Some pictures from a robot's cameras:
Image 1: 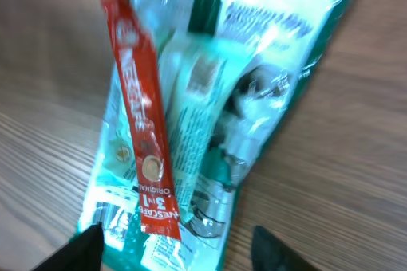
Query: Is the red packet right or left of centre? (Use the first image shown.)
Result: left
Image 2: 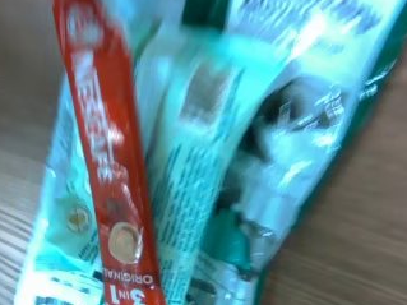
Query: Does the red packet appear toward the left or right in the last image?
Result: left
